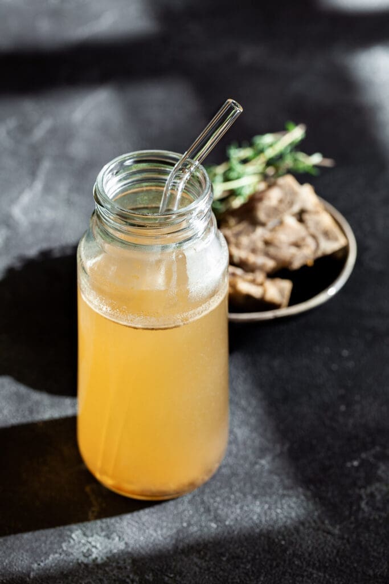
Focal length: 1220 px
**How far off is the glass bottle from whoever took this picture?**
It's about 52.7 centimetres away.

**How far off is the yellow liquid from whoever took this picture?**
It's about 55.1 centimetres away.

**How far off is the fresh thyme sprig at column 261, row 166 from whoever took this picture?**
It's about 70.7 centimetres away.

**How far off is the surface at column 283, row 47 from whoever took this picture?**
It's about 85.5 centimetres away.

**How far off is the round metal dish from whoever took this picture?**
It's about 63.1 centimetres away.

**How far off is the curved glass straw at column 199, row 153 from whoever took this picture?**
It's about 52.6 centimetres away.

